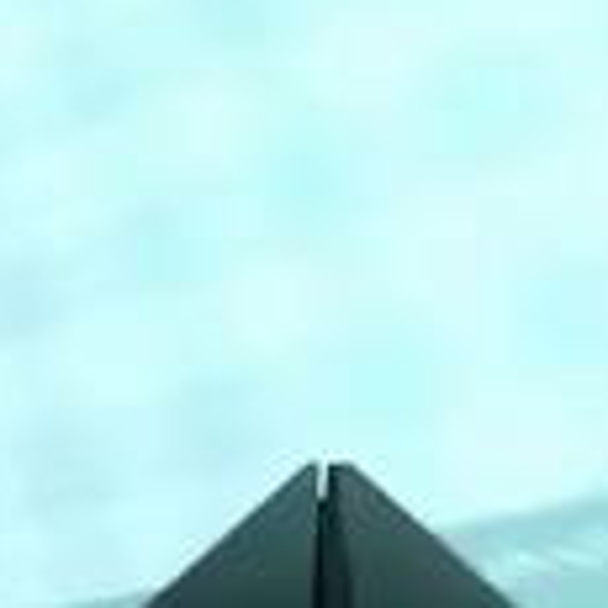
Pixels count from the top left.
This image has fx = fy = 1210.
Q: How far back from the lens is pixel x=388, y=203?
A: 47.4 centimeters
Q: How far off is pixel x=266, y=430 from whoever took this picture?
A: 49.0 centimeters
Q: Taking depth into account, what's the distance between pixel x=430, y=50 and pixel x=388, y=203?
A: 6.3 centimeters
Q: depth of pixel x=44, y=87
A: 54.3 centimeters
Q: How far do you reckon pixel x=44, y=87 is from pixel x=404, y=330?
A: 20.3 centimeters
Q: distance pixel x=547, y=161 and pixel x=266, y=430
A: 15.4 centimeters
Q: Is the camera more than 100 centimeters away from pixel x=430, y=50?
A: No
